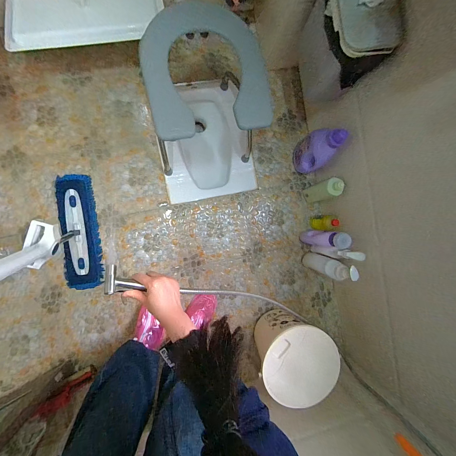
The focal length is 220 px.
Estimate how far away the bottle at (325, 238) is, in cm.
96.5
